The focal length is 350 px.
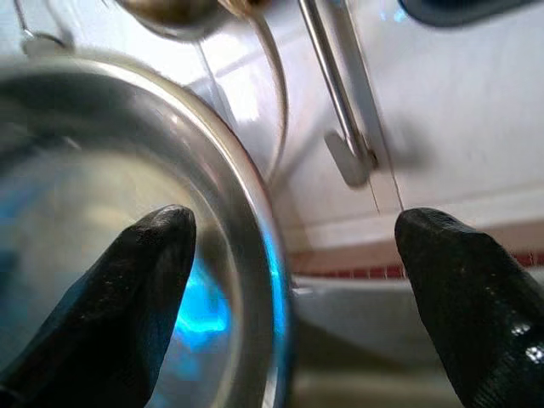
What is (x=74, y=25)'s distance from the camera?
1.755 feet

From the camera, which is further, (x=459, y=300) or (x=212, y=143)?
(x=212, y=143)

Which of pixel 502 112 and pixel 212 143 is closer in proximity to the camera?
pixel 212 143

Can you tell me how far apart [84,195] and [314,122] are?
13.23 inches

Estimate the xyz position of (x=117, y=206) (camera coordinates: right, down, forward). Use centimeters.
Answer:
(-5.8, 0.3, 12.8)

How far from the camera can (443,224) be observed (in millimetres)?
84

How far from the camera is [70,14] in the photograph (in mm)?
530

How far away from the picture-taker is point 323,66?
0.370 m

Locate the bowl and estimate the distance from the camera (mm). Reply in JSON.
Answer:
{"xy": [94, 161], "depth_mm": 128}

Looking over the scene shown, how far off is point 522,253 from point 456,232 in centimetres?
31.2

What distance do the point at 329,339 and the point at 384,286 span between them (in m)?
0.111

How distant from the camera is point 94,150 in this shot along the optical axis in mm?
128

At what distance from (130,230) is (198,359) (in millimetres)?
60

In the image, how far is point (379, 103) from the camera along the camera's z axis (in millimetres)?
390

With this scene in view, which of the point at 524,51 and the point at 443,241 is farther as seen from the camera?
the point at 524,51

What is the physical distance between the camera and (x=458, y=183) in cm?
38.4

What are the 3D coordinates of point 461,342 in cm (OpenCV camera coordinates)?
(3.8, 2.9, 6.8)

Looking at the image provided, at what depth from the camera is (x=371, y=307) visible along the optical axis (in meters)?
0.382
